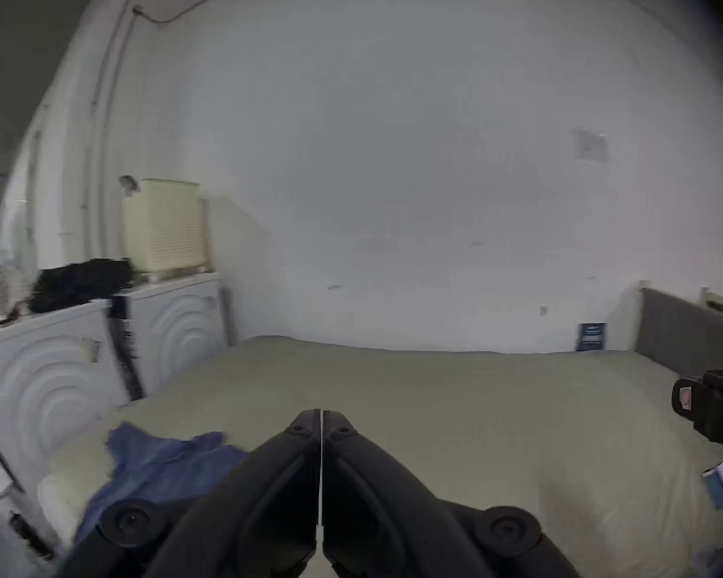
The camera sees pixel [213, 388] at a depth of 77 centimetres.
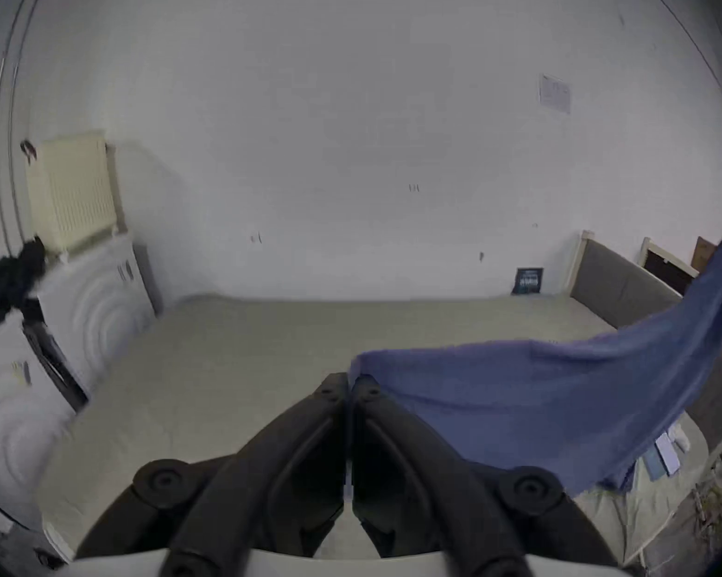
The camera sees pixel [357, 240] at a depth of 105 centimetres.
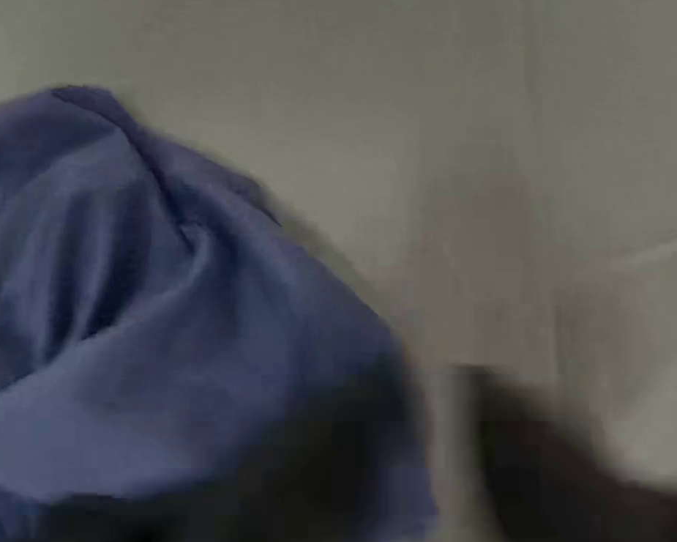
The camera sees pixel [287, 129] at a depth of 17 centimetres.
